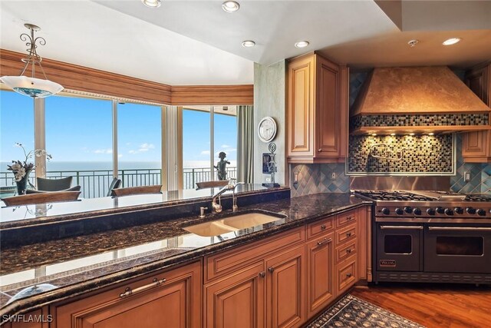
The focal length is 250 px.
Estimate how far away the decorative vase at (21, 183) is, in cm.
316.0
